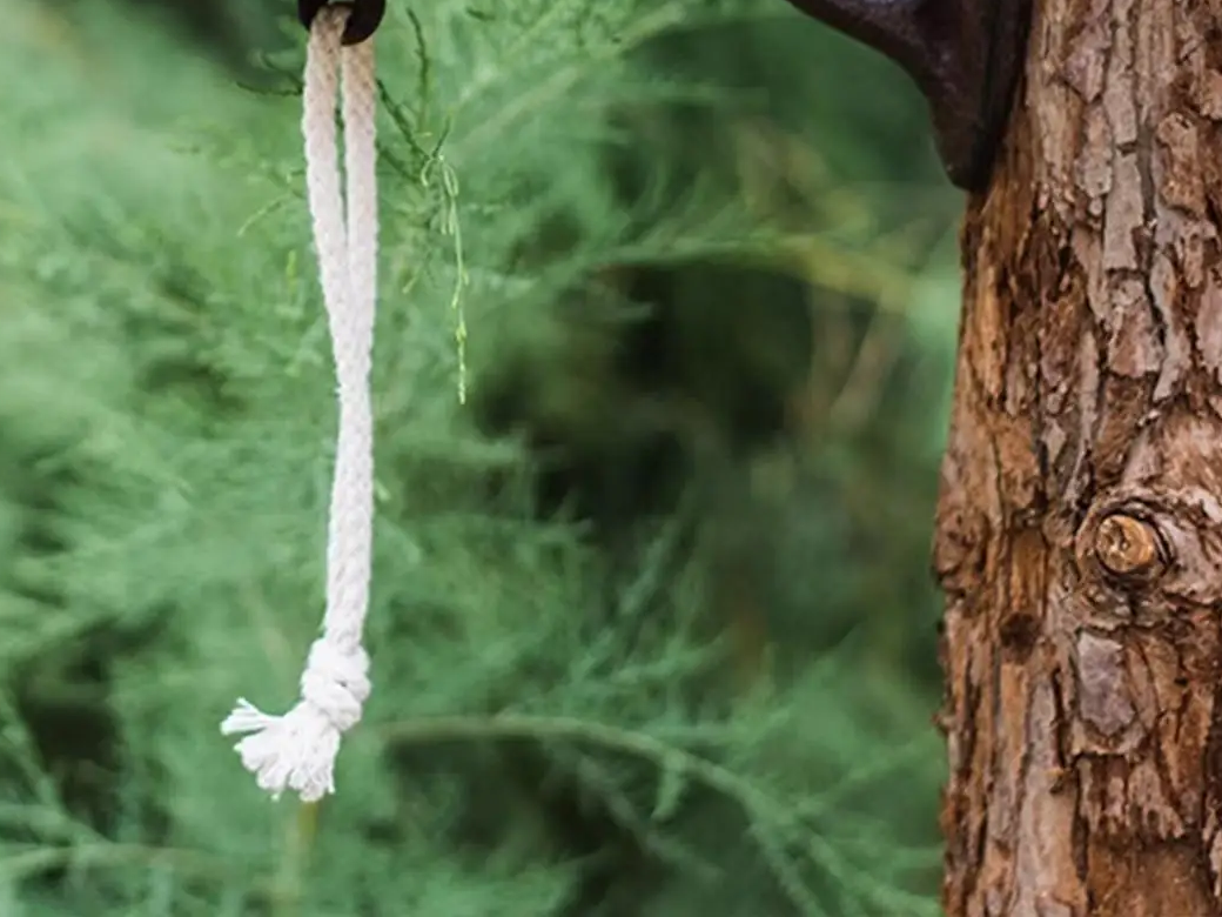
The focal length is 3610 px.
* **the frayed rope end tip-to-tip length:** 1.3 inches
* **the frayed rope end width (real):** 0.8 inches
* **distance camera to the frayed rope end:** 27.0 inches
